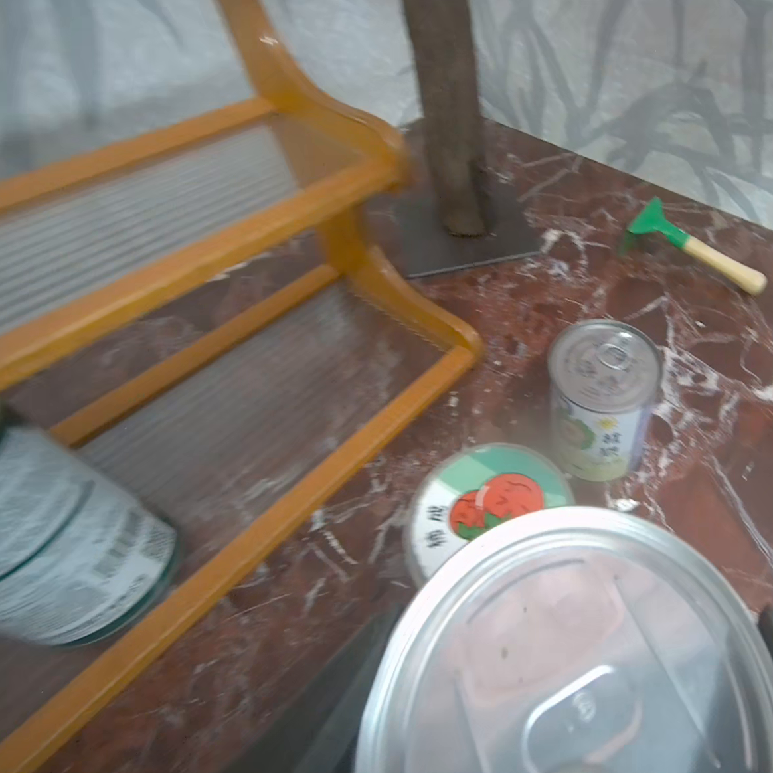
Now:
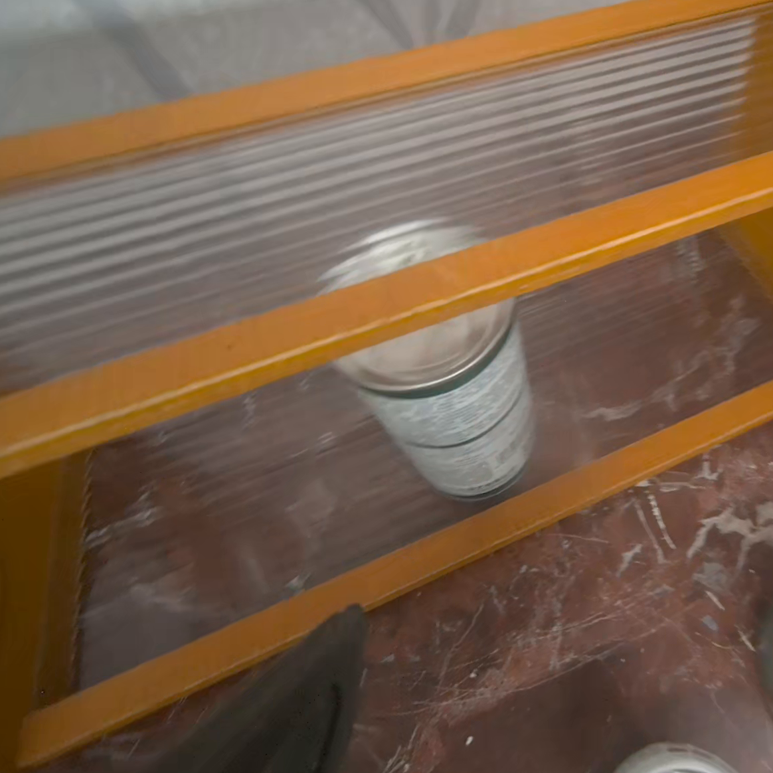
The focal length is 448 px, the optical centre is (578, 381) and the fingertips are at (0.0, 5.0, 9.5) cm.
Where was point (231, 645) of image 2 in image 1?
out of view
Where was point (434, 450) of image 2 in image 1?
out of view
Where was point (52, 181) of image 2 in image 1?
out of view
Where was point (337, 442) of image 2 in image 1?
out of view
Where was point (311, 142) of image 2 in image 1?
out of view
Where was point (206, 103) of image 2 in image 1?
out of view
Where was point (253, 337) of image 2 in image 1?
out of view
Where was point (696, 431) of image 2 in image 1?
[346, 455]
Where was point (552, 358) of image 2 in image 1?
[207, 464]
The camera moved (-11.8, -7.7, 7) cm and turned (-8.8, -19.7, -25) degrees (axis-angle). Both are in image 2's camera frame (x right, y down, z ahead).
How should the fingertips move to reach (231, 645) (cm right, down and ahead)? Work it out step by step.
Match in image 1: out of view, so can't triangulate
Estimated depth ≈ 21.8 cm
Right of the camera ≈ -16.9 cm
Down from the camera ≈ 12.1 cm
Offset = (right, down, depth) − fingertips = (-16.9, 12.1, 21.8) − (0.0, 5.0, 9.5) = (-16.9, 7.1, 12.3) cm
Between the fingers? no
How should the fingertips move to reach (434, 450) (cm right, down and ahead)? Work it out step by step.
Match in image 1: out of view, so can't triangulate
Estimated depth ≈ 19.8 cm
Right of the camera ≈ -6.3 cm
Down from the camera ≈ 2.9 cm
Offset = (right, down, depth) − fingertips = (-6.3, 2.9, 19.8) − (0.0, 5.0, 9.5) = (-6.3, -2.1, 10.3) cm
Between the fingers? no
